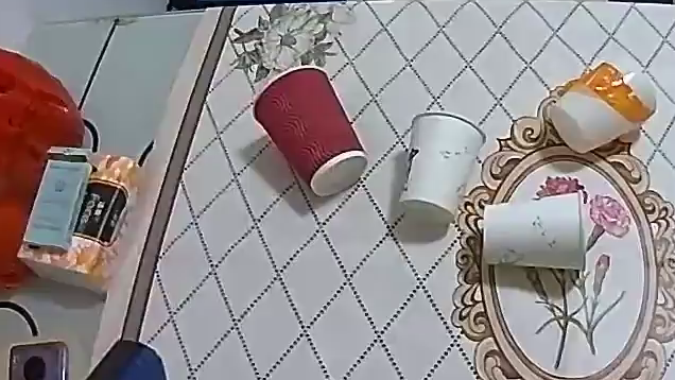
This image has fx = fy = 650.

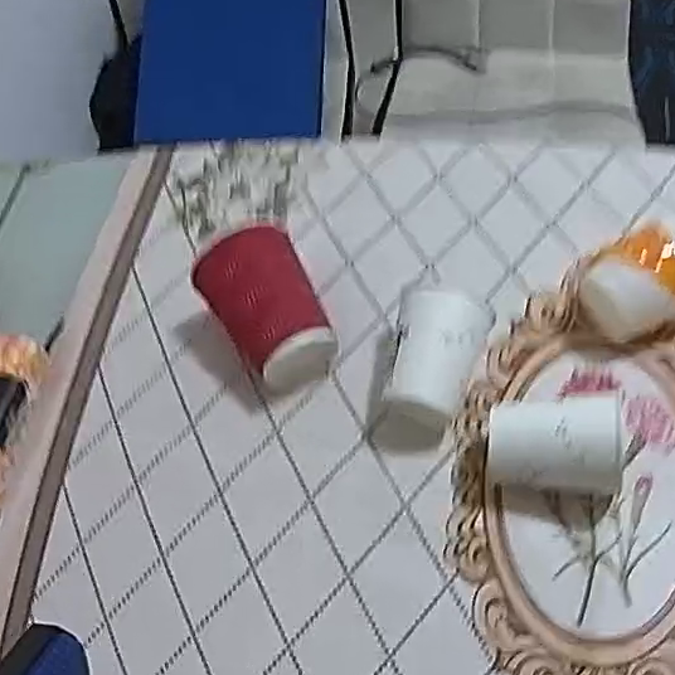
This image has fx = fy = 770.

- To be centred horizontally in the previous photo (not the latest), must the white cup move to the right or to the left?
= left
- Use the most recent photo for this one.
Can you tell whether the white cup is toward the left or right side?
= right
